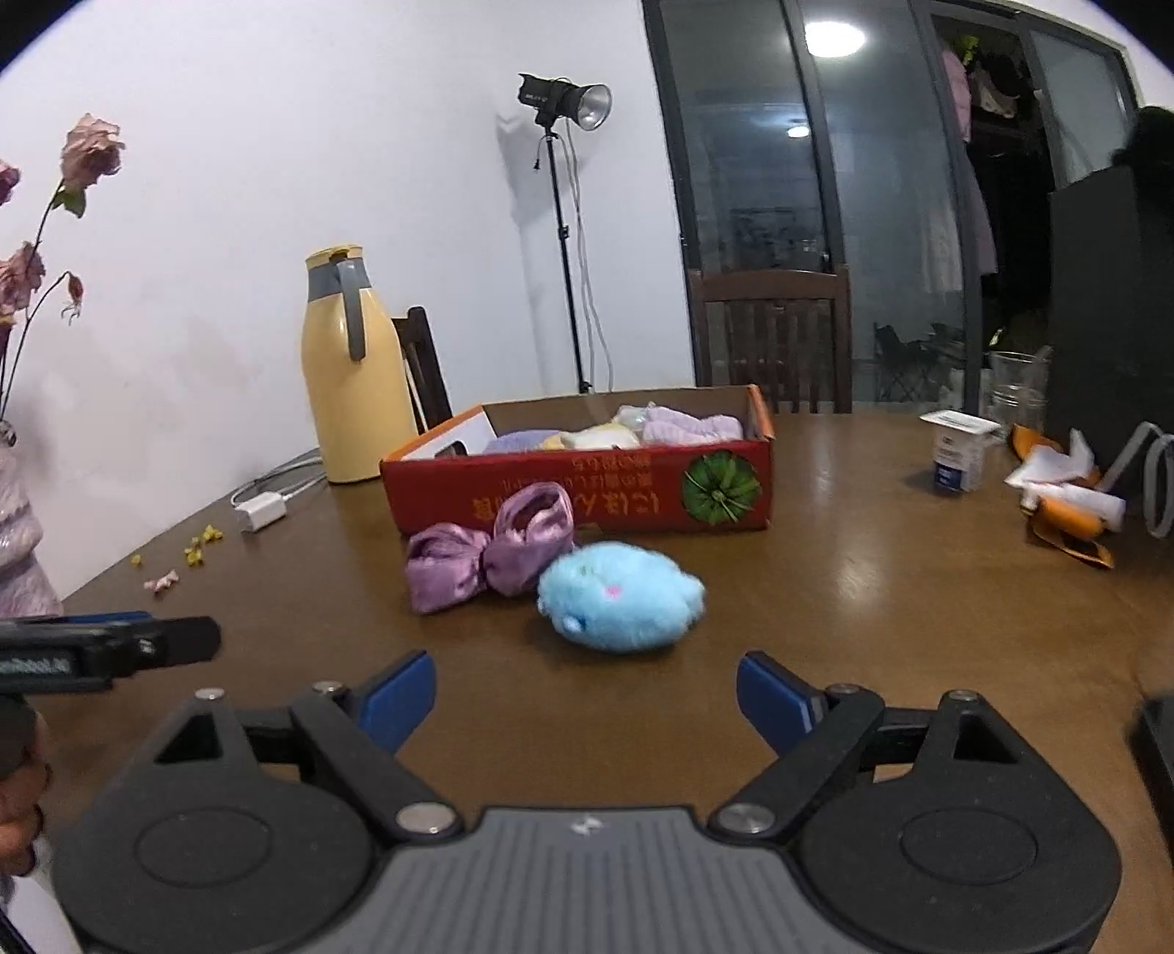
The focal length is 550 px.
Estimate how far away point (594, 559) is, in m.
0.309
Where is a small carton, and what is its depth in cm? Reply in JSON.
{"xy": [960, 435], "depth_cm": 40.6}
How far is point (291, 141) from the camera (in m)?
0.772
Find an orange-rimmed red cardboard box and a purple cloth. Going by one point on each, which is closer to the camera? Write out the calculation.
Orange-rimmed red cardboard box: at (438, 478), depth ≈ 44.4 cm
Purple cloth: at (454, 561), depth ≈ 35.0 cm
Comparison: 35.0 < 44.4
Closer: purple cloth
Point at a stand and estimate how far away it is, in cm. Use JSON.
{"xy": [564, 233], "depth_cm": 169.0}
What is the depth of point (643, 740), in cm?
23.0
